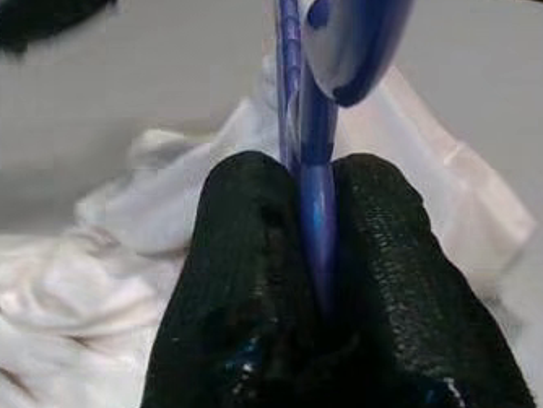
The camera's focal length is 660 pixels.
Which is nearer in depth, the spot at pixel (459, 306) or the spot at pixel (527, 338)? the spot at pixel (459, 306)
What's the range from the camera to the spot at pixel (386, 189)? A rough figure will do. 8 centimeters
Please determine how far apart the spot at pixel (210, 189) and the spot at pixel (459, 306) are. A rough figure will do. 3 centimeters
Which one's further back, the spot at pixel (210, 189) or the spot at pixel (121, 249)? the spot at pixel (121, 249)
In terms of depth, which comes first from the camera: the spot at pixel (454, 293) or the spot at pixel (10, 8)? the spot at pixel (454, 293)
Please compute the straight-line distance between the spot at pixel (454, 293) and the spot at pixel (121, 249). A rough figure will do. 30 centimeters
